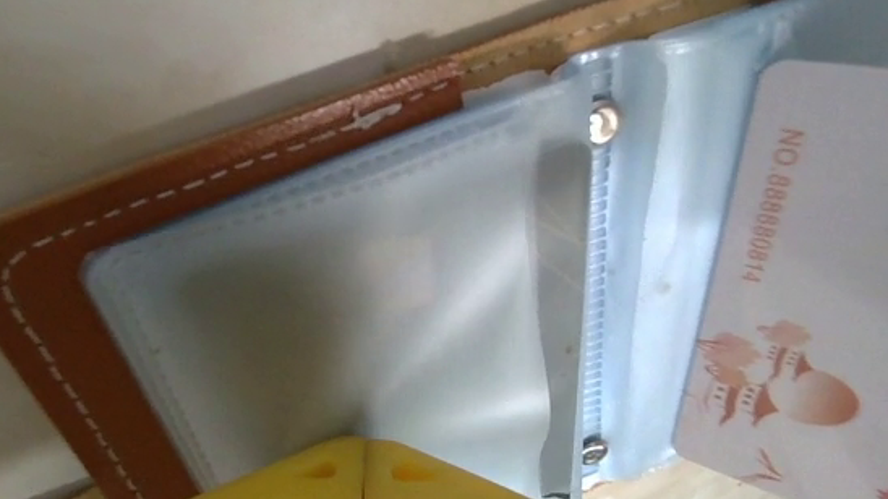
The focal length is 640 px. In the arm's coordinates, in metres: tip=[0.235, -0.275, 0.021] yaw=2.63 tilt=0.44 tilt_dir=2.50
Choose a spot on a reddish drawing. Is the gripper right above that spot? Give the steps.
Reddish drawing: pixel (817, 397)
Where the gripper would land: (340, 431)
Offset right in the image ~ 0.071 m
Offset up in the image ~ 0.004 m
Image right, in the arm's axes = (cos(yaw), sin(yaw)) = (cos(2.63), sin(2.63)) = (-0.872, 0.490)
Image up, in the arm's axes = (-sin(yaw), cos(yaw)) = (-0.490, -0.872)
Move = offset right * image right + offset up * image up = 0.071 * (-0.872, 0.490) + 0.004 * (-0.490, -0.872) = (-0.064, 0.031) m
Goal = tip + move = (0.235, -0.275) + (-0.064, 0.031) = (0.171, -0.244) m
Distance to move = sqrt((-0.064)**2 + 0.031**2) = 0.071 m
Lined up (within 0.02 m)? 0.071 >= 0.02, so no
